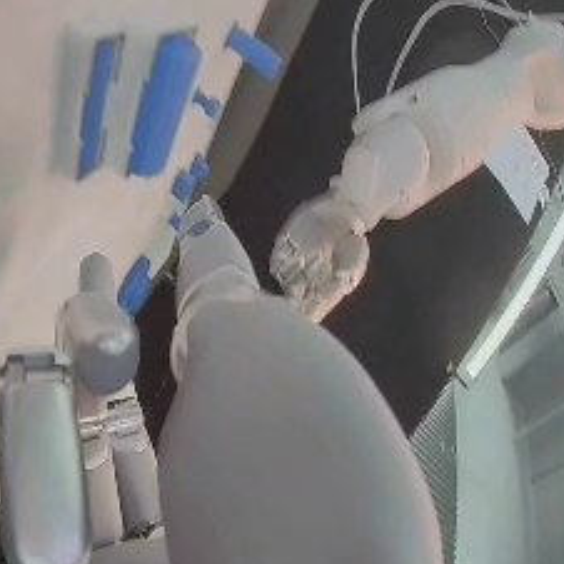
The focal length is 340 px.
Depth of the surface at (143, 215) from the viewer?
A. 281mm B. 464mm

A. 281mm

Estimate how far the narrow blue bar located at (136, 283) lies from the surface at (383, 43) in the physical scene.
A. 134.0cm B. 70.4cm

B. 70.4cm

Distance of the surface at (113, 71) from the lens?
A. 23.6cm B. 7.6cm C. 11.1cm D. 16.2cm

C. 11.1cm

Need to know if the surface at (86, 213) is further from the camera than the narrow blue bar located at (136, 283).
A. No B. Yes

A. No

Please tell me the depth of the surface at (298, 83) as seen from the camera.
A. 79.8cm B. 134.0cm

A. 79.8cm

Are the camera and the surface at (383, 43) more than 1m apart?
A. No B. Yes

A. No

